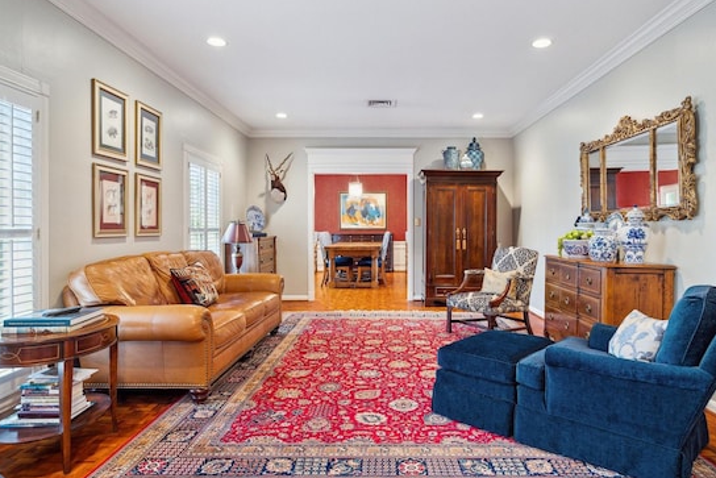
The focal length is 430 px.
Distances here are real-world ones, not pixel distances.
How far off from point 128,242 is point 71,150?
952mm

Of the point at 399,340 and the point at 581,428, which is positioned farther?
the point at 399,340

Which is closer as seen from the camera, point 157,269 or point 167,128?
point 157,269

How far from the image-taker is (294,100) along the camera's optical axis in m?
5.35

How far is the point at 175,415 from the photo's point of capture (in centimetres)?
271

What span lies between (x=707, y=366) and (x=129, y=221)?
4.07 meters

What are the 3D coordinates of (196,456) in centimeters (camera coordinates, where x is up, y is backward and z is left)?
(-111, -219, 82)

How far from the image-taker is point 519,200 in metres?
6.56

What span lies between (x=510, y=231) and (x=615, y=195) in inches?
121

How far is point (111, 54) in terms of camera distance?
3571 millimetres

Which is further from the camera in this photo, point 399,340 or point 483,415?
point 399,340

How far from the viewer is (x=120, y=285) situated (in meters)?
3.14

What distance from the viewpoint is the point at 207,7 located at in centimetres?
315

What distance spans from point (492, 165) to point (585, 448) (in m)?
5.38

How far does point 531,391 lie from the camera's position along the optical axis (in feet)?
7.25

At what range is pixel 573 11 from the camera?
3.05 metres

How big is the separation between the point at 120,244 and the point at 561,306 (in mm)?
3823

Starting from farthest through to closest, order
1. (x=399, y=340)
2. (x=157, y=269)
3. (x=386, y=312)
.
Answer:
(x=386, y=312)
(x=399, y=340)
(x=157, y=269)

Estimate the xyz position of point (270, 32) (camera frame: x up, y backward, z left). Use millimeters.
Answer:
(1642, -3507, 690)

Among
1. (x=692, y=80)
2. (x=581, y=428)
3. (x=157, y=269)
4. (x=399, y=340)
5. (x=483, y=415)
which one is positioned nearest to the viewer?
(x=581, y=428)

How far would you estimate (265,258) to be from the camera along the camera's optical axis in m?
6.26

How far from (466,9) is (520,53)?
101 cm

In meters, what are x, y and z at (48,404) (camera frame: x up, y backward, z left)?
(-0.84, -2.22, 1.57)
